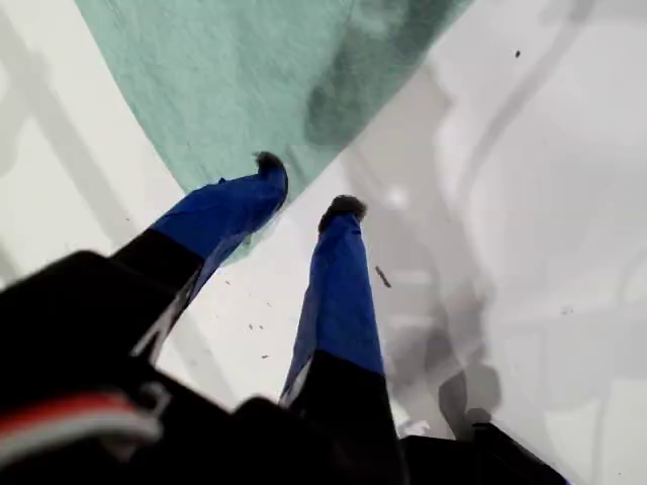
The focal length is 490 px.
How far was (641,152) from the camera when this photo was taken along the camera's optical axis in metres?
0.234

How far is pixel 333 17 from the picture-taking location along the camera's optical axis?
247 mm

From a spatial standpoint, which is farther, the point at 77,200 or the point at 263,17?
the point at 77,200

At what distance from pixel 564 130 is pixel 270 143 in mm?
156

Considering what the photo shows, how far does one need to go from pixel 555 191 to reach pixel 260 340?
0.712 ft

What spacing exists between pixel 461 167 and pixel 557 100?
5.3 centimetres

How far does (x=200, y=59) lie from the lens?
0.926 ft

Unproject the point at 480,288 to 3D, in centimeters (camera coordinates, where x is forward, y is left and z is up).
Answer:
(28.8, -9.3, -2.7)

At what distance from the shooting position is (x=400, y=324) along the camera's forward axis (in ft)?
1.036

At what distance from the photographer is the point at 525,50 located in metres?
0.231

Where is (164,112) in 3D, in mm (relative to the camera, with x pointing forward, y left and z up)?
(307, 96, 80)

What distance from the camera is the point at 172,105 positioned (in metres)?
0.303

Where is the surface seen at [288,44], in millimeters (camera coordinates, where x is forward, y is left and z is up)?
(260, 16, 103)

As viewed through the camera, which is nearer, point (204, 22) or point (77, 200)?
point (204, 22)

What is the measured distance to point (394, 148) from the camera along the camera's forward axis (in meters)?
0.270

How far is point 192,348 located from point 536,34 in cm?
30.7

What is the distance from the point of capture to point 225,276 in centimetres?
34.5

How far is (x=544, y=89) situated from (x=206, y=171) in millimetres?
197

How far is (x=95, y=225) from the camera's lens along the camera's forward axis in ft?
1.219

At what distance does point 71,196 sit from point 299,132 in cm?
19.3
